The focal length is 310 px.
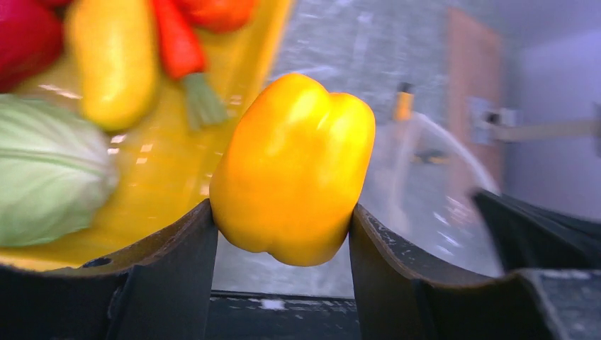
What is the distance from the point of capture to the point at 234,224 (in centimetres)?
12.5

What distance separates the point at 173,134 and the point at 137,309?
0.870 feet

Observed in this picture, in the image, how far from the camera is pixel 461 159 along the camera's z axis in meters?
0.62

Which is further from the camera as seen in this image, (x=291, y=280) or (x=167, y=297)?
(x=291, y=280)

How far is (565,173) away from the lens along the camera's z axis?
70.7 cm

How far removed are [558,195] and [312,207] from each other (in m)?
0.84

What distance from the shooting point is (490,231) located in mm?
259

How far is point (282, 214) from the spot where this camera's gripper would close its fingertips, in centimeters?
2.5

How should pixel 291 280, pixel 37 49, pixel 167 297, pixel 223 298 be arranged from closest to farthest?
1. pixel 167 297
2. pixel 37 49
3. pixel 223 298
4. pixel 291 280

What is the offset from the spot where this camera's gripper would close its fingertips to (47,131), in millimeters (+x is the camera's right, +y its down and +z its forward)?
(-151, -43, 40)

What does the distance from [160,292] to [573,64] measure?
3.403 ft

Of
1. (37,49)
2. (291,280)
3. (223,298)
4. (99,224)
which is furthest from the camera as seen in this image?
(291,280)

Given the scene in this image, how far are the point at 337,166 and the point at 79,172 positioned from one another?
175mm

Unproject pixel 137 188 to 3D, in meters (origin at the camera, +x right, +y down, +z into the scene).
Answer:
(-0.153, 0.015, 0.287)

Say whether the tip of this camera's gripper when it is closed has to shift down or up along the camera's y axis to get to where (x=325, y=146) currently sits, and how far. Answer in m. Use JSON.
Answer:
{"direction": "up", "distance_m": 0.028}

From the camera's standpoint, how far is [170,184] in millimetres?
304

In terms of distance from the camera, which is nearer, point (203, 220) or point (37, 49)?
point (203, 220)

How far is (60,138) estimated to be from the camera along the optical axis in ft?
0.63

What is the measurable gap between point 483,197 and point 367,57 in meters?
0.30

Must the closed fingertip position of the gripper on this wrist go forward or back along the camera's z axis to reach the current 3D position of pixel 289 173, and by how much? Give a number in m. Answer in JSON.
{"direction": "back", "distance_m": 0.028}

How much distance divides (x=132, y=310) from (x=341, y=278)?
1.344 feet

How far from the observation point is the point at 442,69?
0.60 m

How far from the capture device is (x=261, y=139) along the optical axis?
0.12 m

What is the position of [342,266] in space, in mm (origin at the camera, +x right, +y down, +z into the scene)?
(62, 137, 444)

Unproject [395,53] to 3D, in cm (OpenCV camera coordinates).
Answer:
(16.1, -20.0, 51.5)

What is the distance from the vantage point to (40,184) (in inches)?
7.11
